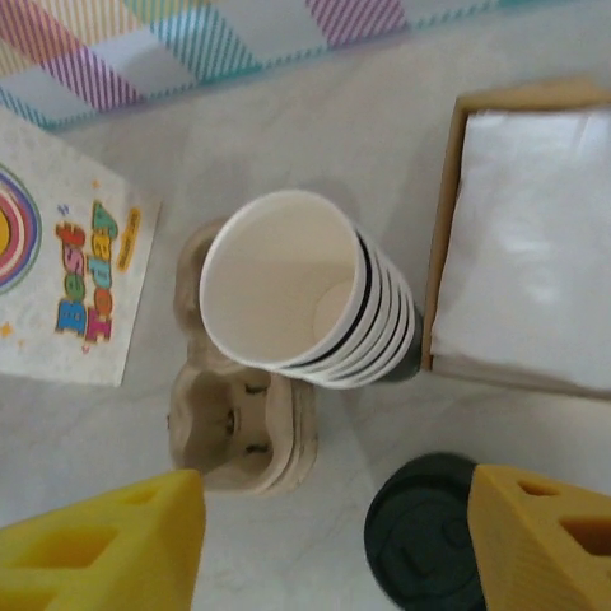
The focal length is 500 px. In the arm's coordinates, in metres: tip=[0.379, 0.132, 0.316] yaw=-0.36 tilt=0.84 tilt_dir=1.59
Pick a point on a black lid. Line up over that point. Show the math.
Black lid: pixel (416, 528)
Spot straight below the gripper: (497, 469)
Offset right in the image ≈ -0.041 m
Offset up in the image ≈ -0.033 m
Image right, in the arm's axes = (cos(yaw), sin(yaw)) = (cos(-0.36), sin(-0.36)) = (0.936, -0.352)
Image up, in the arm's axes = (-sin(yaw), cos(yaw)) = (0.352, 0.936)
Move = offset right × image right + offset up × image up = -0.041 × (0.936, -0.352) + (-0.033) × (0.352, 0.936) = (-0.050, -0.016) m
Target = tip + move = (0.379, 0.132) + (-0.050, -0.016) = (0.329, 0.116) m
Distance to move = √((-0.050)² + (-0.016)²) = 0.052 m
Lined up before moving (within 0.02 m)? 0.052 ≥ 0.02, so no
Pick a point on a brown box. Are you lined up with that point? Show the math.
Brown box: pixel (553, 96)
Spot straight below the gripper: (497, 469)
Offset right in the image ≈ 0.071 m
Offset up in the image ≈ 0.253 m
Image right, in the arm's axes = (cos(yaw), sin(yaw)) = (cos(-0.36), sin(-0.36)) = (0.936, -0.352)
Image up, in the arm's axes = (-sin(yaw), cos(yaw)) = (0.352, 0.936)
Move = offset right × image right + offset up × image up = 0.071 × (0.936, -0.352) + 0.253 × (0.352, 0.936) = (0.156, 0.212) m
Target = tip + move = (0.379, 0.132) + (0.156, 0.212) = (0.535, 0.344) m
Distance to move = √(0.156² + 0.212²) = 0.263 m
Lined up (within 0.02 m)? 0.263 ≥ 0.02, so no
